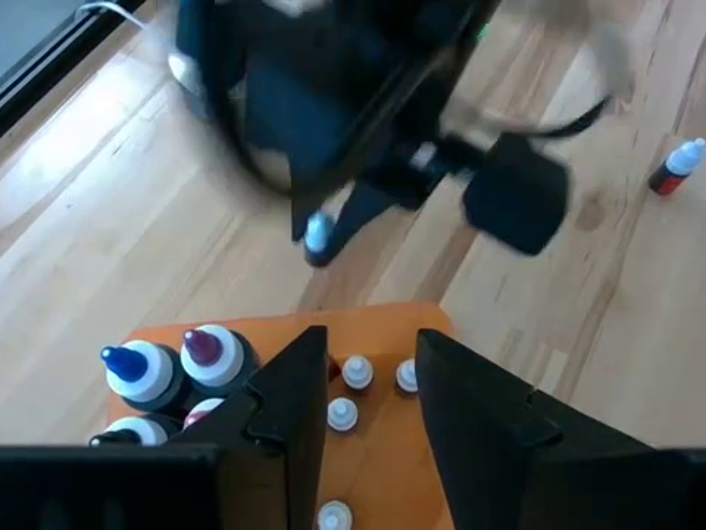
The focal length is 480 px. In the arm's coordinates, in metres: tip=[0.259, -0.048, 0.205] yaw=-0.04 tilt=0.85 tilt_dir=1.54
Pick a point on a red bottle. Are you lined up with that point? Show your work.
Red bottle: pixel (675, 164)
Going straight down, the gripper lands at: (356, 462)
Offset right in the picture ≈ 0.231 m
Offset up in the picture ≈ 0.192 m
Picture right, in the arm's axes = (cos(yaw), sin(yaw)) = (cos(-0.04), sin(-0.04)) = (0.999, -0.040)
Picture up, in the arm's axes = (-sin(yaw), cos(yaw)) = (0.040, 0.999)
Move = offset right * picture right + offset up * picture up = 0.231 * (0.999, -0.040) + 0.192 * (0.040, 0.999) = (0.238, 0.183) m
Target = tip + move = (0.259, -0.048) + (0.238, 0.183) = (0.497, 0.135) m
Length of the move = sqrt(0.238^2 + 0.183^2) = 0.300 m
Lined up (within 0.02 m)? 0.300 >= 0.02, so no
